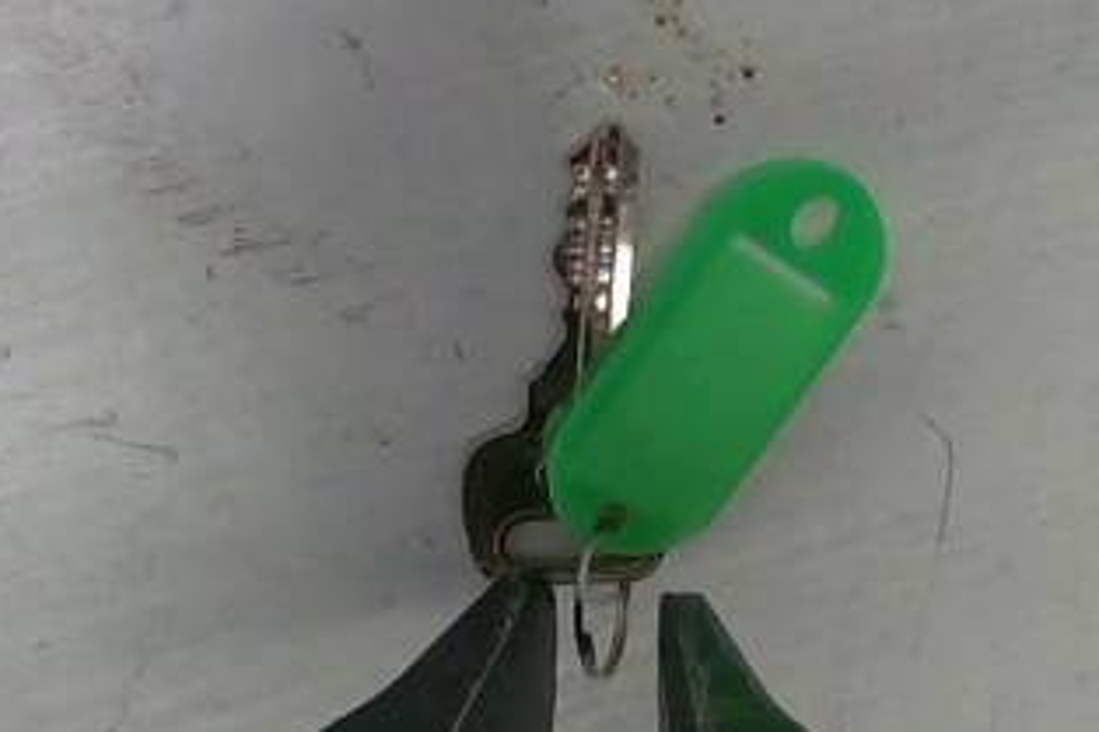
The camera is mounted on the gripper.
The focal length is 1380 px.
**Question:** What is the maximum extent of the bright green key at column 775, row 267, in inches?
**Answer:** About 1.9in, I think.

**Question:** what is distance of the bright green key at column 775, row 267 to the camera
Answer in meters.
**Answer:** 0.146m.

